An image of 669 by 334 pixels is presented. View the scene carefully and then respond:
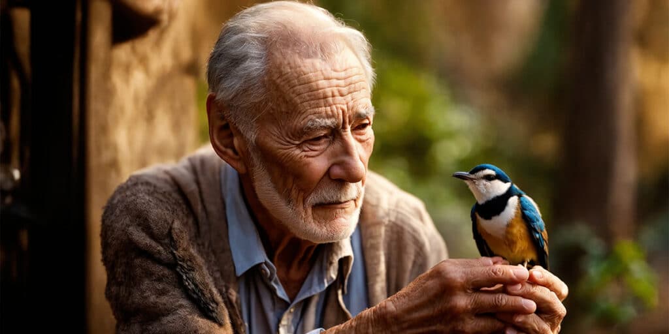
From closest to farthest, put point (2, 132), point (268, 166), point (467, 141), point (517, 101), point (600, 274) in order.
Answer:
1. point (268, 166)
2. point (2, 132)
3. point (600, 274)
4. point (467, 141)
5. point (517, 101)

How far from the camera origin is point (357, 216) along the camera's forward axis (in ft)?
8.55

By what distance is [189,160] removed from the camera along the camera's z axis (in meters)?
2.96

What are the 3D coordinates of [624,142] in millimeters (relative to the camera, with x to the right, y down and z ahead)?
(3116, -263, 7480)

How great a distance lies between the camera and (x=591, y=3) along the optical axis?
24.9ft

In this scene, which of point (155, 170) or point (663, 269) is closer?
point (155, 170)

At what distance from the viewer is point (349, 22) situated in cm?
986

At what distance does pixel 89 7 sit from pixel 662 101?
877cm

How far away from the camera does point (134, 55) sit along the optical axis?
358 cm

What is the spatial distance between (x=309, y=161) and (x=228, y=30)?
23.7 inches

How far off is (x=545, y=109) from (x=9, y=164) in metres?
9.26

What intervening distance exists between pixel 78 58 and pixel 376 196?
1516 millimetres

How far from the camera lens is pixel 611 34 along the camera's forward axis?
747 centimetres

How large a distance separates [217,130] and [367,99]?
60 centimetres

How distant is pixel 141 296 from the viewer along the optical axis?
243 cm

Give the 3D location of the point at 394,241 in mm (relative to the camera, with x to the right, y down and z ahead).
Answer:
(252, 312, 2902)

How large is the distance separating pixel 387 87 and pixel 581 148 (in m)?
2.73

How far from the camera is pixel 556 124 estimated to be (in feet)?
36.6

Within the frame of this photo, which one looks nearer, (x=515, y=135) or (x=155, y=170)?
(x=155, y=170)

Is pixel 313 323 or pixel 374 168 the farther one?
pixel 374 168

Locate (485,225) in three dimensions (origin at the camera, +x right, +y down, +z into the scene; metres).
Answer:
(0.51, 0.20, 2.35)

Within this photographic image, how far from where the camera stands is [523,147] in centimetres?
1096

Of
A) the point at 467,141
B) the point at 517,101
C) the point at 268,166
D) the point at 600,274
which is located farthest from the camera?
the point at 517,101
